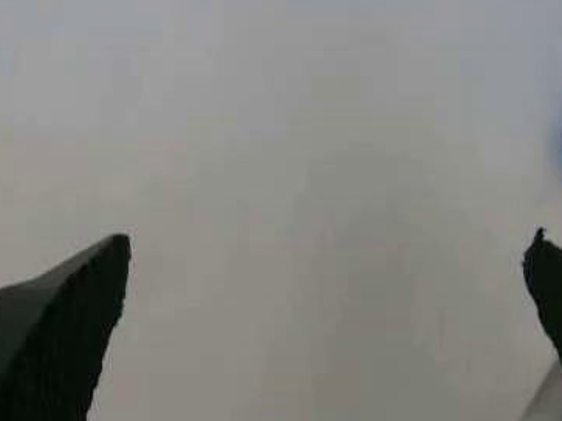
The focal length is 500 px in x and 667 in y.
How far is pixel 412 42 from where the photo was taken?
1.442ft

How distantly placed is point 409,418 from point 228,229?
22.6 centimetres

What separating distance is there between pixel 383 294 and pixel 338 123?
128 mm

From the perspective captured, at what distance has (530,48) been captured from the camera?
430 millimetres

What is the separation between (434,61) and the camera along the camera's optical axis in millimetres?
439

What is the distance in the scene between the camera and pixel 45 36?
47.0 centimetres

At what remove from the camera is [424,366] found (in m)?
0.477

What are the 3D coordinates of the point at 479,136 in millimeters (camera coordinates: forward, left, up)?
(444, -175, 48)

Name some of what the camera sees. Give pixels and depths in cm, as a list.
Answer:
- wall (325,251): 47.2 cm

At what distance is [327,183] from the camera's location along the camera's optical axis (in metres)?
0.463

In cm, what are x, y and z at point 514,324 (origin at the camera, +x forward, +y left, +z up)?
(46.2, -21.9, -8.0)

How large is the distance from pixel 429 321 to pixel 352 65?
0.192 m

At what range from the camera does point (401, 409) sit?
0.486 meters

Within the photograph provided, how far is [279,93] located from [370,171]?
0.098 meters

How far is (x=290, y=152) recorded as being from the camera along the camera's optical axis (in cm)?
46.3
